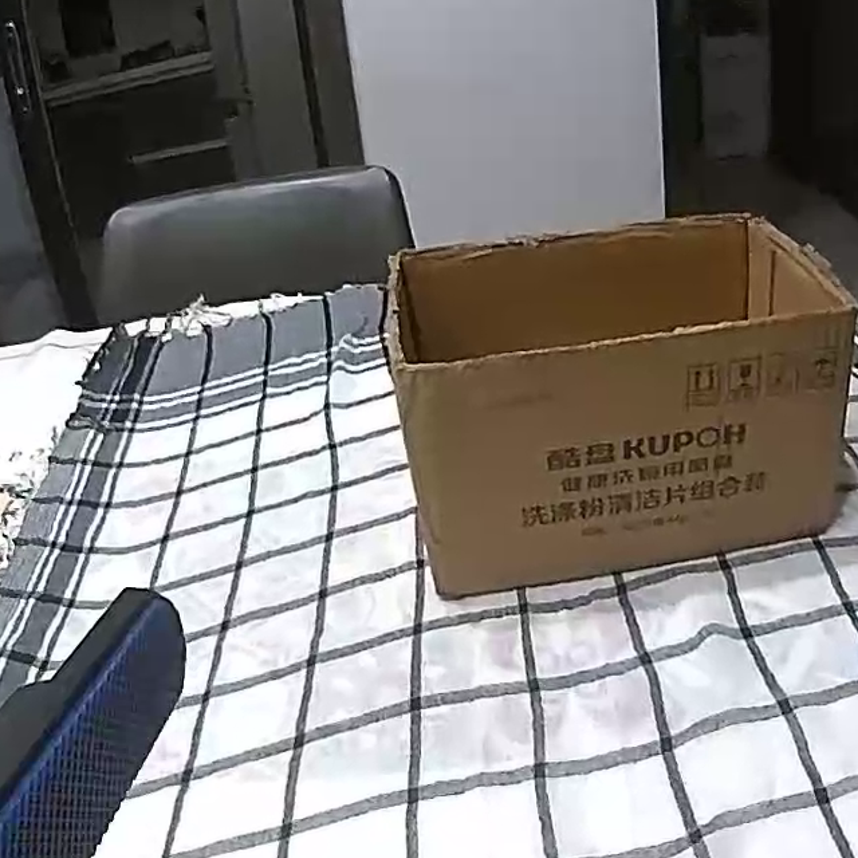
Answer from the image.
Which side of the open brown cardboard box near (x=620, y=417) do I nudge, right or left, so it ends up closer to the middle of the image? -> Right
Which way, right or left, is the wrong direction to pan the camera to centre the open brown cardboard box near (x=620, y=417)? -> Left
